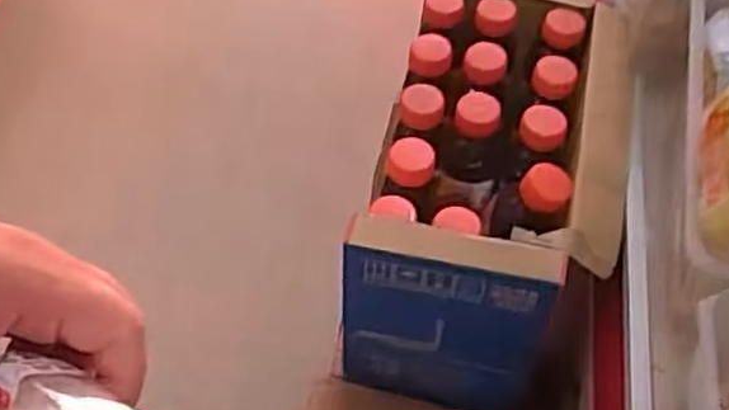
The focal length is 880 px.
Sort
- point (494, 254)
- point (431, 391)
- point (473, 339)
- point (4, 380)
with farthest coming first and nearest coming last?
point (431, 391)
point (473, 339)
point (494, 254)
point (4, 380)

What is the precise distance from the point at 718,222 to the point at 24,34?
1.71 meters

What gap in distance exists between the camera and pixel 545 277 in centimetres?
67.2

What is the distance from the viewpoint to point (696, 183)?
22.85 inches

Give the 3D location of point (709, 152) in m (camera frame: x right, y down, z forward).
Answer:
(0.224, -0.034, 0.582)

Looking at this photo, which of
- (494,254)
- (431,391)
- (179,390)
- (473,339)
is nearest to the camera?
(494,254)

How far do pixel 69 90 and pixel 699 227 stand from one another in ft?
5.40

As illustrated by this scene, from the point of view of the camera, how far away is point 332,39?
6.487 ft

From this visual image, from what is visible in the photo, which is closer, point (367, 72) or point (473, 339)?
point (473, 339)

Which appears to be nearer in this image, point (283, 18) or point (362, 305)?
point (362, 305)

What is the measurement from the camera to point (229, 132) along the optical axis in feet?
6.23

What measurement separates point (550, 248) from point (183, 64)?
4.615 feet

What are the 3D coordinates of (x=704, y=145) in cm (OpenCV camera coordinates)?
(22.5, -3.9, 59.1)

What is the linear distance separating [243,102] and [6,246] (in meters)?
1.62

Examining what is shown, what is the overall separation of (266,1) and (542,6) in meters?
1.20

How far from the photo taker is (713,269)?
55.9 centimetres

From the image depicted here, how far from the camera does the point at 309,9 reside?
1.99 metres

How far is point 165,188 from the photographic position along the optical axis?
75.39 inches

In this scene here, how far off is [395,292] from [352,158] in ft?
3.82

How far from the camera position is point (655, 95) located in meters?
0.81

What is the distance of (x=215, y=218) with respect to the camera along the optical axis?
188.2 cm

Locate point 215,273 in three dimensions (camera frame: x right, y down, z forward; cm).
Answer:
(-31.4, 14.4, 185.3)

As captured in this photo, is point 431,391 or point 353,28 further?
point 353,28
